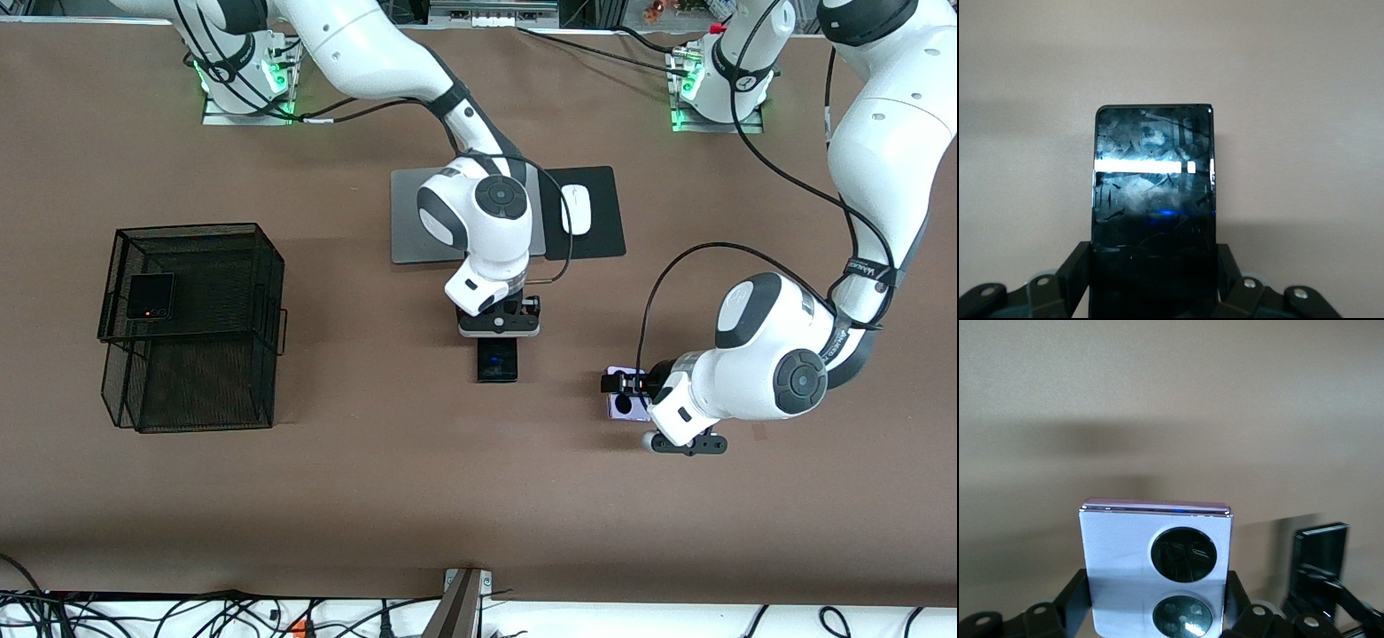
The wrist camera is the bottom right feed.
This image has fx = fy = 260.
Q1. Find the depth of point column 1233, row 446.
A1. roughly 27.6 centimeters

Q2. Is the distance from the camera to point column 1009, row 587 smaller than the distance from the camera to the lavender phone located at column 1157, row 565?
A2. no

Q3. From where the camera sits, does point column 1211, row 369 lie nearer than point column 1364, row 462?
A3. yes

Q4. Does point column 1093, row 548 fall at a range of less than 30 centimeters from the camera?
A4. yes

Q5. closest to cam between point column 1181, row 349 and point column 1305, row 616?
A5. point column 1305, row 616

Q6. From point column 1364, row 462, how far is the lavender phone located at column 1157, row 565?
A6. roughly 35.2 centimeters

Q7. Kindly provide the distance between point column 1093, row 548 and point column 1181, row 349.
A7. roughly 19.0 centimeters

